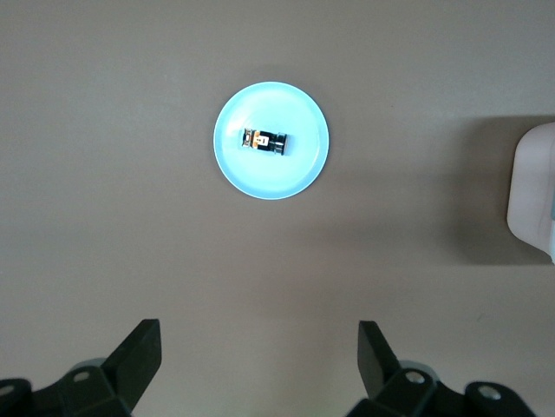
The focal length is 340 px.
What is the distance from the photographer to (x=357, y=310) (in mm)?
620

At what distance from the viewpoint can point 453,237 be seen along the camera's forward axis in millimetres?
592

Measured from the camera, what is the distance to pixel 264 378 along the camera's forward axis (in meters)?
0.650

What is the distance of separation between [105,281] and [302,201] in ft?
1.271

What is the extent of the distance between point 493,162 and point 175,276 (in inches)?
23.17

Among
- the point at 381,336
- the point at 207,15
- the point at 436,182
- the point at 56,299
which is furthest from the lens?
the point at 56,299

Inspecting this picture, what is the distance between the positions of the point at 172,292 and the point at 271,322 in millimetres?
192

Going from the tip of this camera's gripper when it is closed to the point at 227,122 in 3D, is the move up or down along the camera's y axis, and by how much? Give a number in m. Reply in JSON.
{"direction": "up", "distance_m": 0.208}

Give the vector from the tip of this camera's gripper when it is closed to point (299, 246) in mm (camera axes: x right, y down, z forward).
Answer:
(44, -2, 431)

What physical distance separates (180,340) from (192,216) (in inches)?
9.58

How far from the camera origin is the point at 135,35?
0.527m

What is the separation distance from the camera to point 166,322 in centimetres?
62.6

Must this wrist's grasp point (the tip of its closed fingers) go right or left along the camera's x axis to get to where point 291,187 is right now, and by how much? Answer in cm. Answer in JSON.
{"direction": "right", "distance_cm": 3.0}

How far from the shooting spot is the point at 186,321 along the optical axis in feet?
2.053

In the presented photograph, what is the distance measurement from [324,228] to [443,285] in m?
0.245

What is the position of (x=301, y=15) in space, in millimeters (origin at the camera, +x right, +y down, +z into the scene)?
(33, -307, 520)

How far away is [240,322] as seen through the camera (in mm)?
626

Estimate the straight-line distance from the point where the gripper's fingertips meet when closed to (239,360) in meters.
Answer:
0.531

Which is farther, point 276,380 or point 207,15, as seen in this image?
point 276,380

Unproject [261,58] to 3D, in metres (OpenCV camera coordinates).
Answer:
(-0.030, -0.244, 0.533)

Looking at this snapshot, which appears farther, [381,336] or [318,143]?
[318,143]

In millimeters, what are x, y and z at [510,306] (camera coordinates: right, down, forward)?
(426, 174, 617)

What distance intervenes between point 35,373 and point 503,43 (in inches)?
40.20

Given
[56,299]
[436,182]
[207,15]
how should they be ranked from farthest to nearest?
[56,299]
[436,182]
[207,15]

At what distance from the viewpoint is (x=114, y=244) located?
597mm

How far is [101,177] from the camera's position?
1.879 feet
